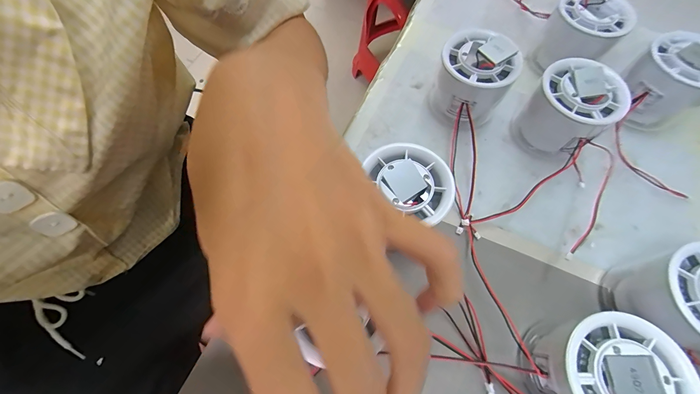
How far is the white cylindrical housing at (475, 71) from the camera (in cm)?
24.0
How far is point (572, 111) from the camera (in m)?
0.20
